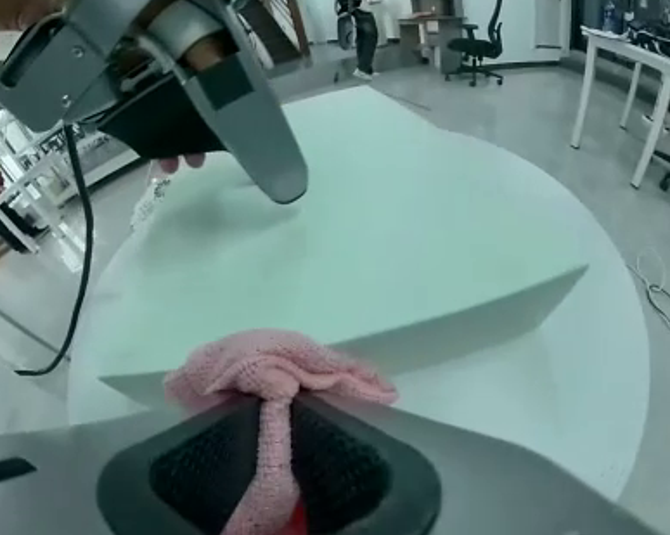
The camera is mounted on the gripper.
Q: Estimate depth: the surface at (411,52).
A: 320.7 centimeters
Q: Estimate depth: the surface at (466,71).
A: 260.3 centimeters
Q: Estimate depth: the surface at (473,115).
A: 189.6 centimeters
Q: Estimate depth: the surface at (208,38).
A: 7.5 centimeters
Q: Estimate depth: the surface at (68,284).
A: 125.4 centimeters
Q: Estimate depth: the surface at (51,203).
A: 213.7 centimeters
